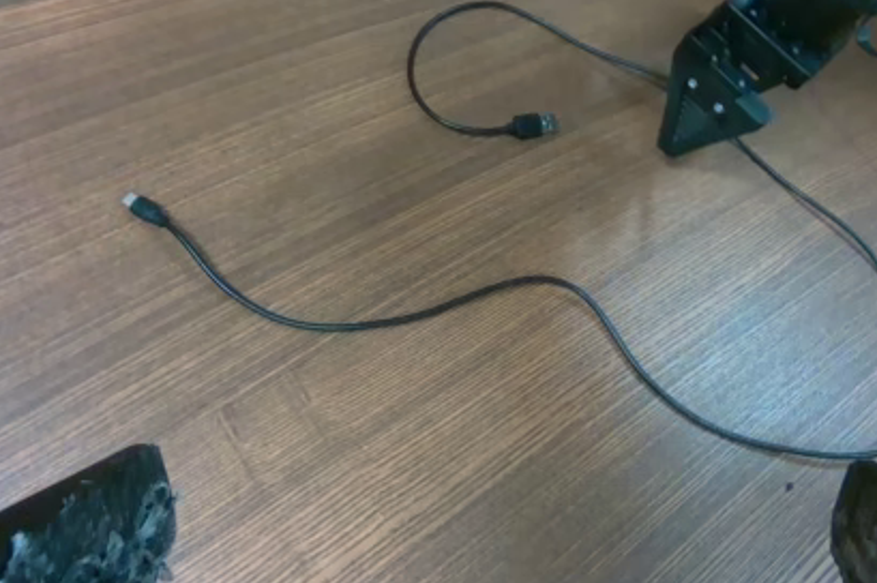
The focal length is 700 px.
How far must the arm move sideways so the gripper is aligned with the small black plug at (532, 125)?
I'd say 14 millimeters to the right.

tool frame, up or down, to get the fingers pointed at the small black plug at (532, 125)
To aim directly at the small black plug at (532, 125), the end effector must shift, in its own frame, down.

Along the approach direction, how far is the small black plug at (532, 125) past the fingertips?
The small black plug at (532, 125) is 372 millimeters ahead.

